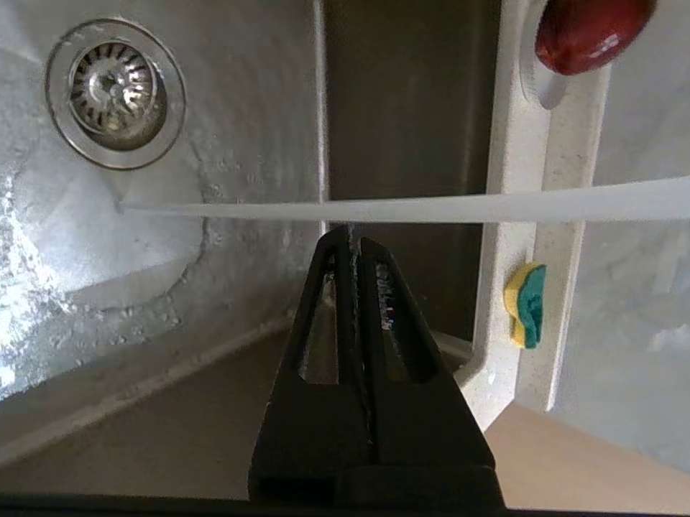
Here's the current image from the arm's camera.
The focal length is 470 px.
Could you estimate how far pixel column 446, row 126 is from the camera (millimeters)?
I'd estimate 486 millimeters.

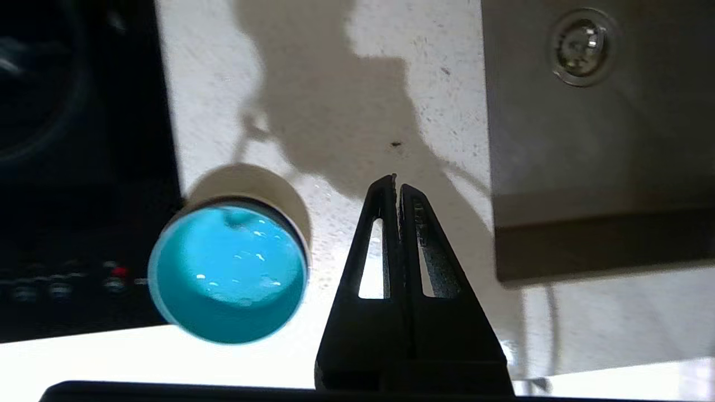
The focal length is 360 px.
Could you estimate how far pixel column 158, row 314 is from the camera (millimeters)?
I'd estimate 336 millimeters.

